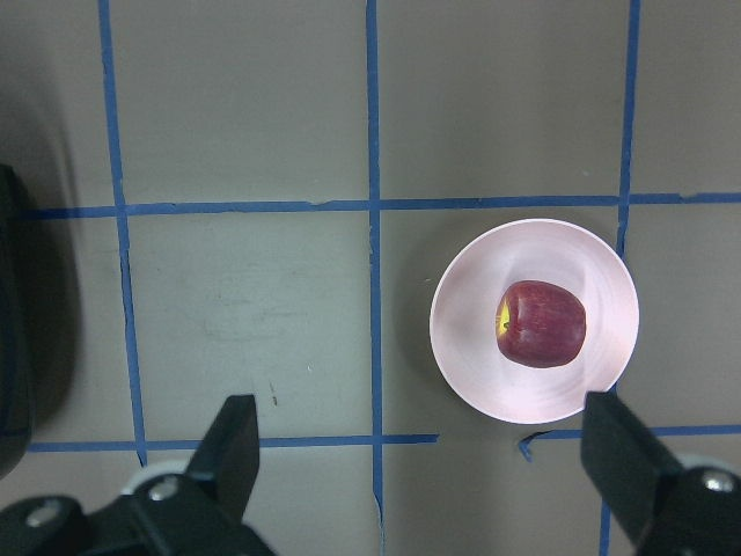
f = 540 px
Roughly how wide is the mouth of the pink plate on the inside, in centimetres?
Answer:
18.9 cm
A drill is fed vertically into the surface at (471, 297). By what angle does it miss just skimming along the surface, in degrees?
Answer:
82 degrees
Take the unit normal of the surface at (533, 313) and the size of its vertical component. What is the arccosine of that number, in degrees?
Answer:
28 degrees
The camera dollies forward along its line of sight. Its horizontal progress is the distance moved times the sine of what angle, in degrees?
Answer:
9 degrees
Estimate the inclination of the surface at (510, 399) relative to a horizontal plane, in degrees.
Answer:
32 degrees
